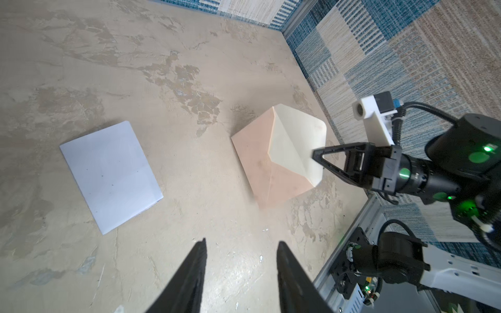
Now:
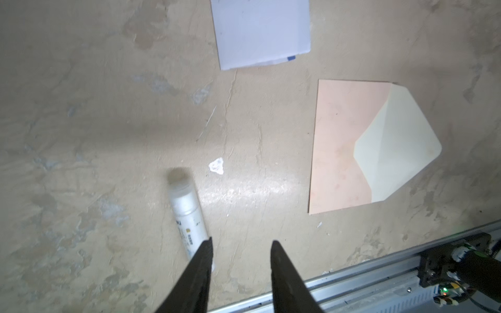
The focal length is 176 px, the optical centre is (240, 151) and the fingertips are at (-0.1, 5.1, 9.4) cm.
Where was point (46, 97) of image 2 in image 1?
out of view
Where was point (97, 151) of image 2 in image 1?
out of view
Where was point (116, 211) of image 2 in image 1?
out of view
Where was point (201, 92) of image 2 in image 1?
[88, 260]
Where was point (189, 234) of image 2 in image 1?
out of view
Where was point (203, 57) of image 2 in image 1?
[84, 234]
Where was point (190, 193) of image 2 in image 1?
out of view
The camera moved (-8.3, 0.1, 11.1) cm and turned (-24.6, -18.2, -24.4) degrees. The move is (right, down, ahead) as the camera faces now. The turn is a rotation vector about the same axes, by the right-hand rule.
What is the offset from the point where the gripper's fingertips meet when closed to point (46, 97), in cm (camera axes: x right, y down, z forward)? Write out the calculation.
In image 1: out of view, so can't triangulate
Estimated depth ≈ 14.3 cm
Right of the camera ≈ -15.9 cm
Down from the camera ≈ -4.1 cm
From the fingertips = (right, down, depth) − fingertips = (-15.9, -4.1, 14.3) − (-0.1, 5.1, 9.4) = (-15.8, -9.2, 4.9) cm
Between the fingers? no
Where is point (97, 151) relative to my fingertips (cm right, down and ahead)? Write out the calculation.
In image 1: out of view, so can't triangulate
Estimated depth ≈ 15.9 cm
Right of the camera = (x − centre x) × depth ÷ focal length = (97 − 240) × 15.9 ÷ 176 = -12.9 cm
Down from the camera = (y − centre y) × depth ÷ focal length = (151 − 151) × 15.9 ÷ 176 = 0.0 cm
From the fingertips = (right, down, depth) − fingertips = (-12.9, 0.0, 15.9) − (-0.1, 5.1, 9.4) = (-12.8, -5.1, 6.5) cm
Between the fingers? no
